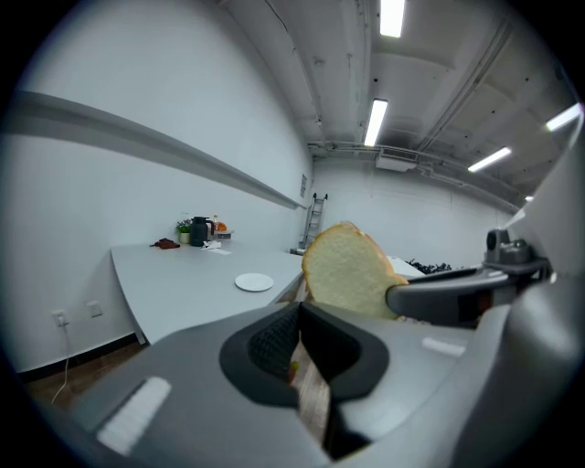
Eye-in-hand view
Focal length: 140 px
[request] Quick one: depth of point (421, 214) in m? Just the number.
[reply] 2.9
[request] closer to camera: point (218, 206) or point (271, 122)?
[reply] point (218, 206)
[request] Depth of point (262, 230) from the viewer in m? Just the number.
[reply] 2.1
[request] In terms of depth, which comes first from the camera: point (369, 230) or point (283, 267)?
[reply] point (283, 267)
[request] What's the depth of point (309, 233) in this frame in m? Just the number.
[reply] 3.7
